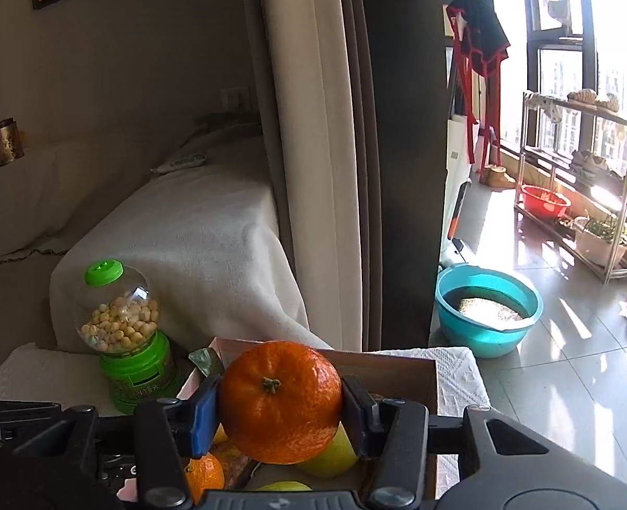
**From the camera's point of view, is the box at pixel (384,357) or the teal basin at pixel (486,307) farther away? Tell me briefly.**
The teal basin is farther.

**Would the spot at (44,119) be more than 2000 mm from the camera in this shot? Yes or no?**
no

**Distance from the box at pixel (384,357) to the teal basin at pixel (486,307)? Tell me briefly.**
That's roughly 1086 mm.

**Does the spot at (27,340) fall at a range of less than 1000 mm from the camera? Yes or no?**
yes

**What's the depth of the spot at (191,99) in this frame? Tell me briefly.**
Close to 1062 mm.

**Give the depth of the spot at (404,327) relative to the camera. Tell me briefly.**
Looks like 1114 mm.

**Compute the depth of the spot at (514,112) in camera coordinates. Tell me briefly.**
It's roughly 2649 mm from the lens.

